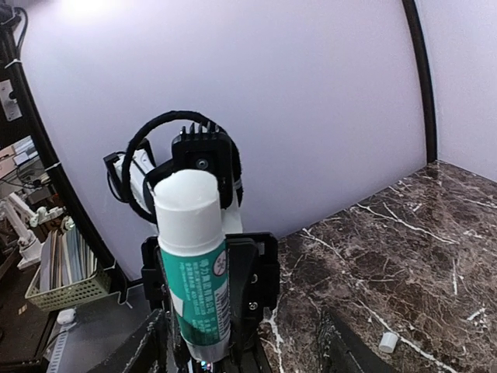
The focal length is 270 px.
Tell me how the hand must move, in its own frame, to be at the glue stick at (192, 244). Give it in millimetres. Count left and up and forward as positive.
+16, +34, +6

